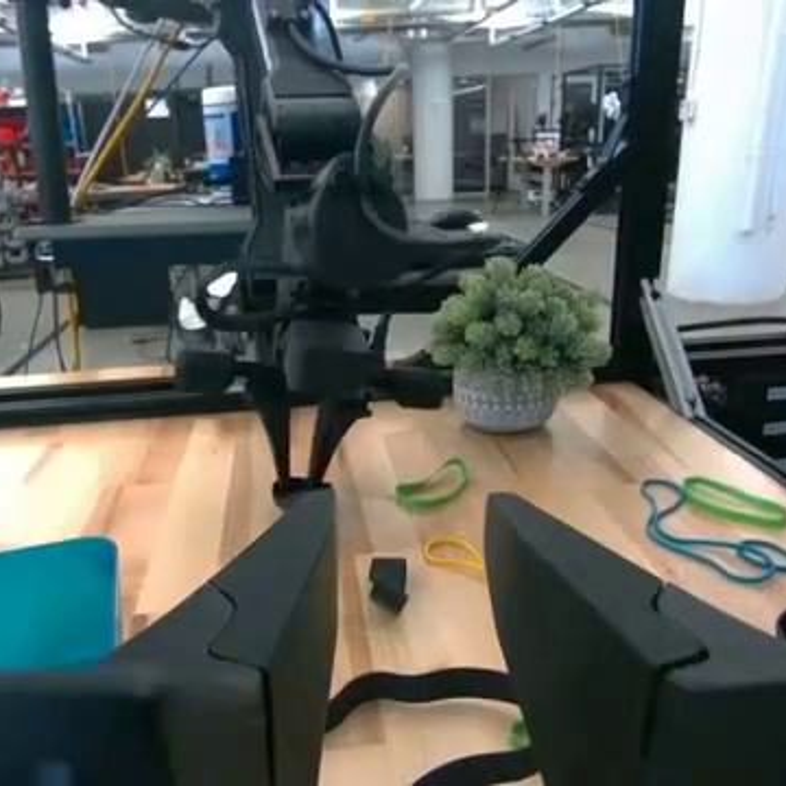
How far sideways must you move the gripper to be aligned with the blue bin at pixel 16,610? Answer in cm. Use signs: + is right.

-17.9

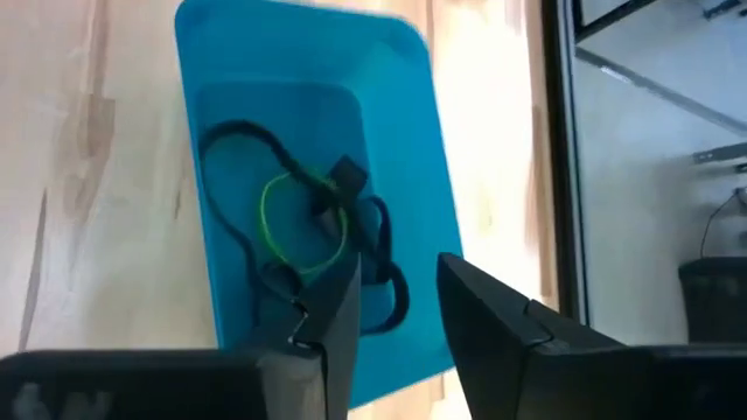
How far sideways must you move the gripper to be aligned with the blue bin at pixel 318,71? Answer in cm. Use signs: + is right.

-4.4

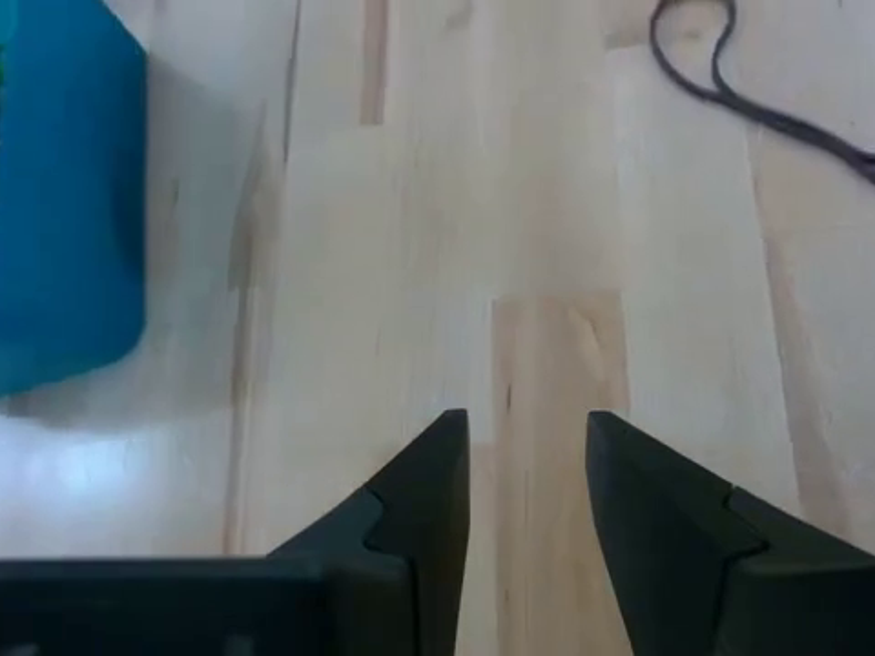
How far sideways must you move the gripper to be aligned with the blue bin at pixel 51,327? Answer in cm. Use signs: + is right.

-15.8

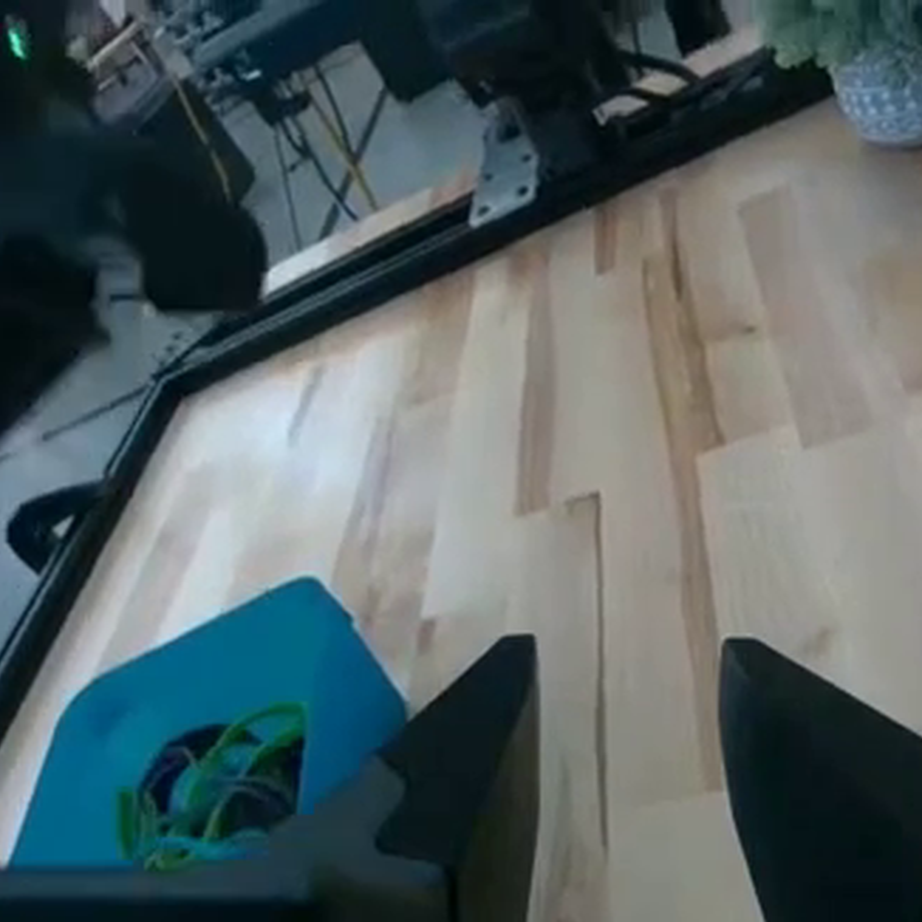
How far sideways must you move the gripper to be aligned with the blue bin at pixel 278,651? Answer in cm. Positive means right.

-11.5

